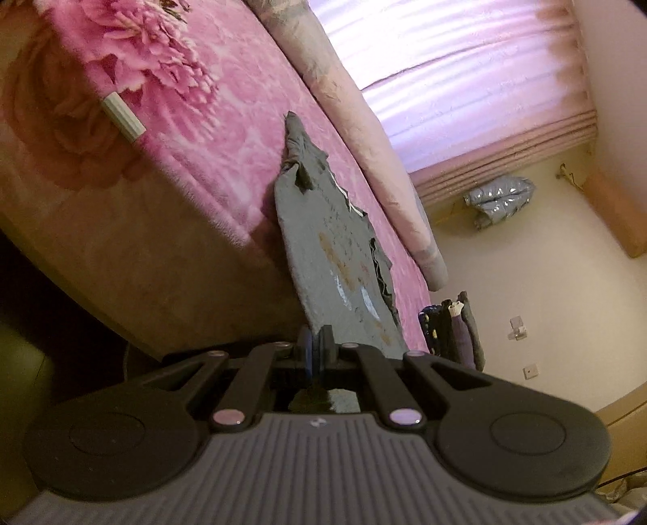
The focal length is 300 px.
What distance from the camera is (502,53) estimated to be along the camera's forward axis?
4.471 ft

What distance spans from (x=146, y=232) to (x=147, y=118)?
4.27 inches

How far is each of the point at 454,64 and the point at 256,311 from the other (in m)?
1.99

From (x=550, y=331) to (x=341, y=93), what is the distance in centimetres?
198.4

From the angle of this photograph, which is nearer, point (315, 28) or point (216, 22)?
point (216, 22)

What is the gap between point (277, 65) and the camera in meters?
0.61

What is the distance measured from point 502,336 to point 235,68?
2.17 meters

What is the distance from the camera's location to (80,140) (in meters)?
0.18

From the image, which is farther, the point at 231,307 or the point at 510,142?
the point at 510,142

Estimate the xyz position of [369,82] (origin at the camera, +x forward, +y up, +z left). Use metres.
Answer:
(1.673, 1.160, -0.331)

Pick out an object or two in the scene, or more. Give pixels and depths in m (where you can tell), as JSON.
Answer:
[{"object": "pink floral bed cover", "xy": [210, 133], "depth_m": 0.278}, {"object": "silver jacket", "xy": [500, 200], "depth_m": 2.088}, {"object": "rolled pale duvet", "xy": [364, 133], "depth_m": 0.928}, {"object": "grey garment", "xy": [336, 246]}]

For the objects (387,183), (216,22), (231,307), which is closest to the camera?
(231,307)

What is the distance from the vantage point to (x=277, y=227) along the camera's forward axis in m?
0.33

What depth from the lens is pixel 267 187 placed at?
1.142 ft

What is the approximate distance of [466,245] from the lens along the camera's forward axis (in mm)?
2339

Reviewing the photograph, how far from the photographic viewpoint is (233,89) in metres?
0.36

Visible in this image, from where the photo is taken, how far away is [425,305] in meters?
1.21

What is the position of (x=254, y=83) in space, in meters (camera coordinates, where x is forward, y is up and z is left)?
(0.440, 0.305, 0.109)
